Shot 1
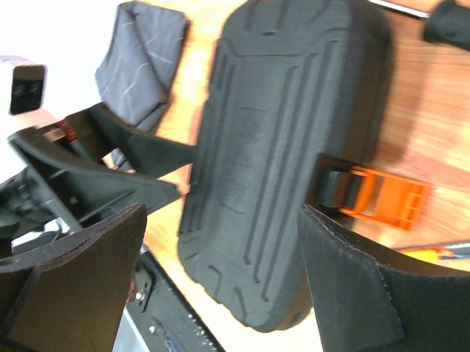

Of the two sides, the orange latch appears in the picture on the right.
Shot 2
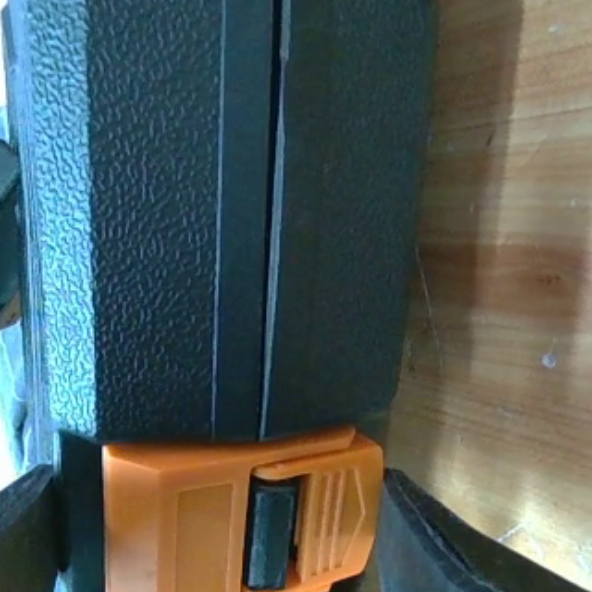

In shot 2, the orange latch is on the left.
